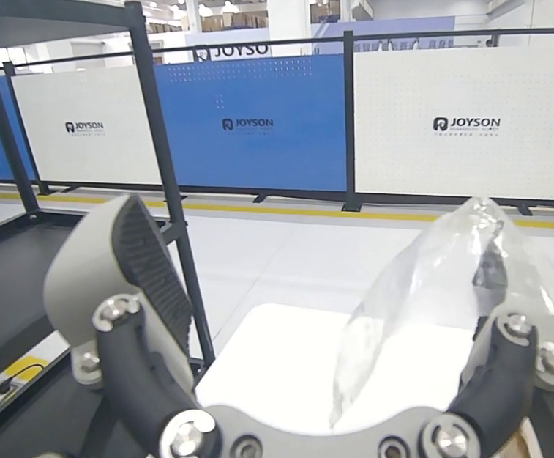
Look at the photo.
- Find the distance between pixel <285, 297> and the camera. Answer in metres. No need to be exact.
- Approximately 1.7 m
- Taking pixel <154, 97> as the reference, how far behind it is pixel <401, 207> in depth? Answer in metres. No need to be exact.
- Approximately 1.9 m
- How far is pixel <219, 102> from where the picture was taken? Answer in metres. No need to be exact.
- Approximately 2.5 m
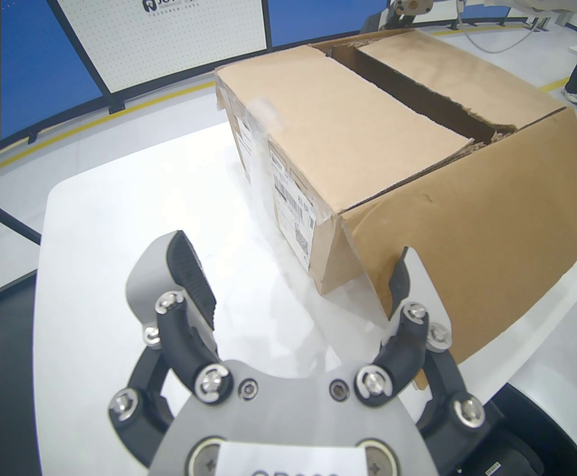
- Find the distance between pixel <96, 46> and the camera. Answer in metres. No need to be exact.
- Approximately 1.4 m
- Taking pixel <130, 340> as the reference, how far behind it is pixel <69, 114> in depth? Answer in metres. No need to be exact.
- Approximately 1.4 m
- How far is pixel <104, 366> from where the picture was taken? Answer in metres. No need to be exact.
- Approximately 0.2 m
